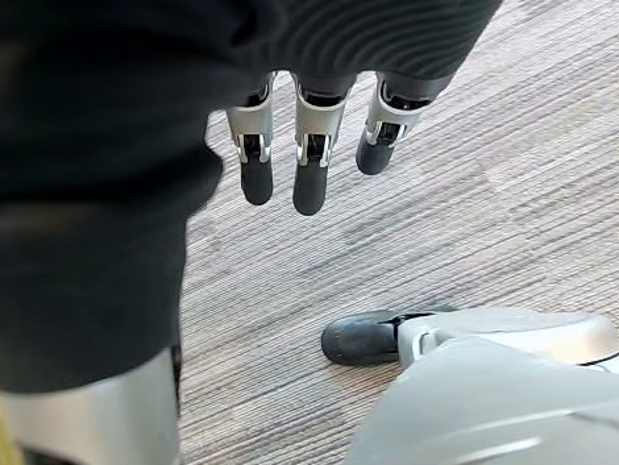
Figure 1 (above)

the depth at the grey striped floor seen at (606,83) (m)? 0.501 m
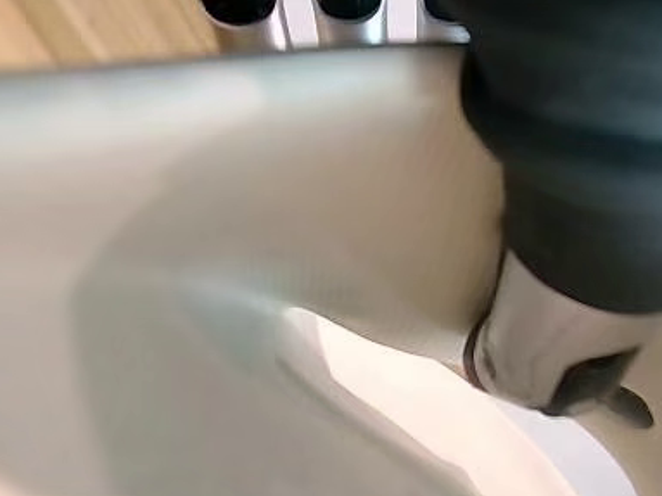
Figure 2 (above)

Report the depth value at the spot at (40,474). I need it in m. 0.142 m
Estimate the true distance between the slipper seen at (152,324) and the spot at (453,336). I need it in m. 0.062 m
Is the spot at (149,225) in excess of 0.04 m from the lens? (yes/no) yes
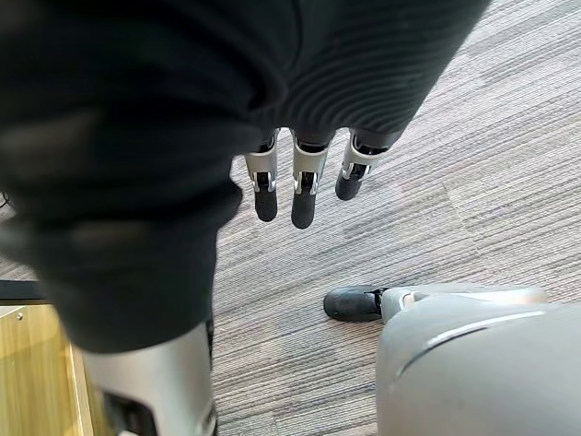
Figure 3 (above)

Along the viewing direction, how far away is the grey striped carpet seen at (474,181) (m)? 0.504 m
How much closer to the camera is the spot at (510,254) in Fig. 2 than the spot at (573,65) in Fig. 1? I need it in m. 0.444 m
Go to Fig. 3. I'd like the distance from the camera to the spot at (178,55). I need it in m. 0.039 m
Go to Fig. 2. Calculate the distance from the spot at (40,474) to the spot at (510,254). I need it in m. 0.135 m
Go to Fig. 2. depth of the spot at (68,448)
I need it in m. 0.142 m
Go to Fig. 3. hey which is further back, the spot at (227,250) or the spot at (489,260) the spot at (227,250)
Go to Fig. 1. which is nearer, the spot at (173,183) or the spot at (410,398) the spot at (173,183)
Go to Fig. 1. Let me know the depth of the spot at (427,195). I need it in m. 0.532 m
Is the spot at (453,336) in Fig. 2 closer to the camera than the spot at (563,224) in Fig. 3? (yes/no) yes
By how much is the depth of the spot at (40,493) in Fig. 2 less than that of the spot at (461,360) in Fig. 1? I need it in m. 0.033 m
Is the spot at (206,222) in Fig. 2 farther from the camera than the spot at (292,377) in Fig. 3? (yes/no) no
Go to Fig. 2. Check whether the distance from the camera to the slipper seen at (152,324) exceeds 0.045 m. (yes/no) yes
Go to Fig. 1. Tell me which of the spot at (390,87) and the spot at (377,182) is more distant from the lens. the spot at (377,182)
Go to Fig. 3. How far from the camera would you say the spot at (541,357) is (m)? 0.083 m
